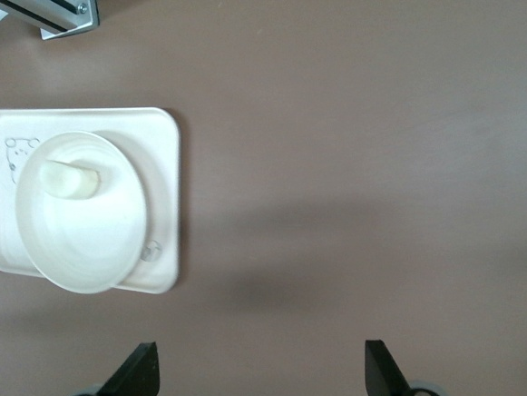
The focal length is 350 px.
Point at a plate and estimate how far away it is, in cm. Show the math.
Pixel: (84, 244)
Edges: (81, 132), (81, 292)
Apparent size = 292 - 132 = 160 px
Real size ≈ 19.8 cm
Distance = focal length · real size / apparent size = 350 · 19.8 / 160 = 43.3 cm
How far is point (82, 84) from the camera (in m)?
0.43
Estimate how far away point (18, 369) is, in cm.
51.4
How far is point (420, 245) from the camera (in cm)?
34.8
